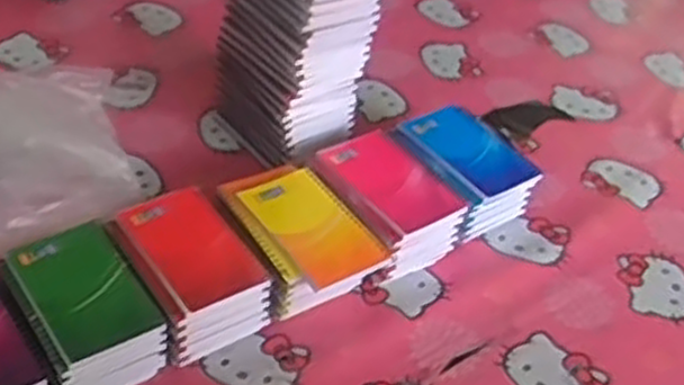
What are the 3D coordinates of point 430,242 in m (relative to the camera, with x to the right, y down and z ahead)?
(0.084, 0.048, 0.849)

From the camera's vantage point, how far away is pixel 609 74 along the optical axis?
3.884ft

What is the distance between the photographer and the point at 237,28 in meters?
0.874

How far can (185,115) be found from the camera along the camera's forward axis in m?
0.974

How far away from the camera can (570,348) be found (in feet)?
2.653

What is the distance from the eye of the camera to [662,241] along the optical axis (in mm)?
941

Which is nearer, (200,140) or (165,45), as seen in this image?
(200,140)

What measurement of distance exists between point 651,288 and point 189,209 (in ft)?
1.513

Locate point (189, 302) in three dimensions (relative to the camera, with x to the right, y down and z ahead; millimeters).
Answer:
(-122, 88, 696)

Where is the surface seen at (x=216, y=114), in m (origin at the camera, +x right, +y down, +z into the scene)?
(-0.139, -0.087, 0.967)

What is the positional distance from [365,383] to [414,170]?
0.777 ft

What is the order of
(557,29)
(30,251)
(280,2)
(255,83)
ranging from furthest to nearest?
(557,29)
(255,83)
(280,2)
(30,251)

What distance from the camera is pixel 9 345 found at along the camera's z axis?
2.098 feet

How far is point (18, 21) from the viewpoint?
1.080 meters

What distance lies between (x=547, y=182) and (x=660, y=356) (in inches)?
8.46

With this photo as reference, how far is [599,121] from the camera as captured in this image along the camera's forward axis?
110.6cm

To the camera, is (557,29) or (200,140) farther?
(557,29)

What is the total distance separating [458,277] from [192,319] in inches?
10.89

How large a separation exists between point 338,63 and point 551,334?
0.323 metres

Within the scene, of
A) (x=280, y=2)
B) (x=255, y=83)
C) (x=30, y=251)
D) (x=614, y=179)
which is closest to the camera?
(x=30, y=251)

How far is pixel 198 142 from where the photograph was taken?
37.46 inches

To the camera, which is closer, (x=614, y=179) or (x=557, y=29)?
(x=614, y=179)

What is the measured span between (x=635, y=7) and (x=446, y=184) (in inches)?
25.27
